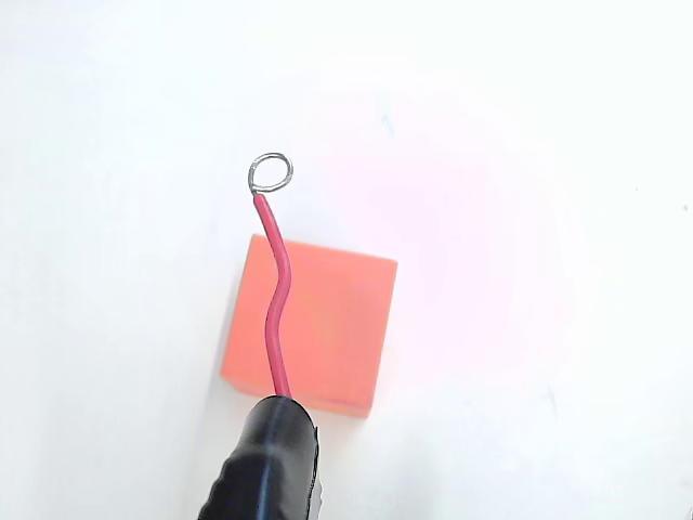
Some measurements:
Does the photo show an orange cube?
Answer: yes
